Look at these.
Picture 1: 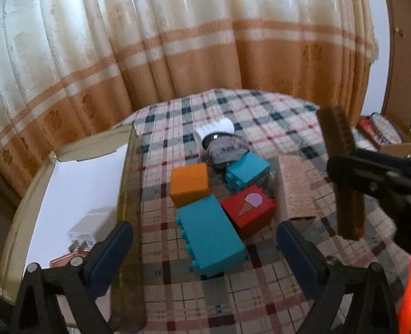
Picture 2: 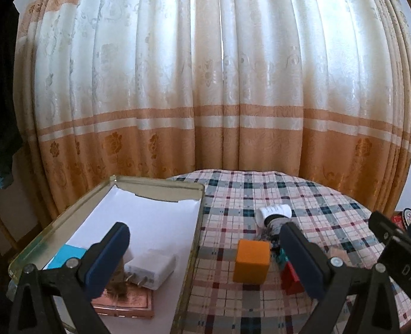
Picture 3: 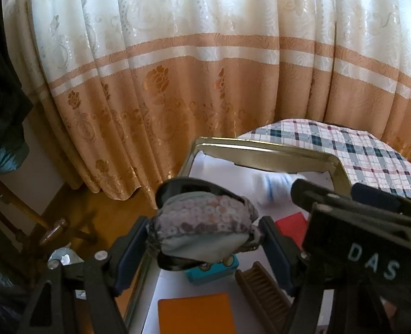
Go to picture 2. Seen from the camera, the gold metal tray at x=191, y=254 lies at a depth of 17 centimetres.
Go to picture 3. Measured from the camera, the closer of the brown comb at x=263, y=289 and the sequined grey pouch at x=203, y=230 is the sequined grey pouch.
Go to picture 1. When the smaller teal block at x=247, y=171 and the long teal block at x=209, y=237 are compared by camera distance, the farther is the smaller teal block.
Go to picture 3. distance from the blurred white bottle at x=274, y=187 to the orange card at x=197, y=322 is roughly 19 centimetres
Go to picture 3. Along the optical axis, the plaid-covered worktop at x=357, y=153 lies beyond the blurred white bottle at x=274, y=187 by 4 centimetres.
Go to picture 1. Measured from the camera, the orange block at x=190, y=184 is 18 centimetres away.
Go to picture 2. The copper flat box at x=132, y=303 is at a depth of 13 centimetres.
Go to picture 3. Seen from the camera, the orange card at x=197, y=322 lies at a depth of 7 centimetres.
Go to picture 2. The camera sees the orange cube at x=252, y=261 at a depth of 17 centimetres.
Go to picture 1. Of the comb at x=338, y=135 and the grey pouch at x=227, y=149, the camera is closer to the comb.
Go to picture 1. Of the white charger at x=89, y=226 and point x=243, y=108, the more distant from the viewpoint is point x=243, y=108.
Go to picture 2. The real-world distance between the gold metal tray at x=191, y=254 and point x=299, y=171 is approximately 50 centimetres.
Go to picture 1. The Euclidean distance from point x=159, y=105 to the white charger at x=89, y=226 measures 35 centimetres.
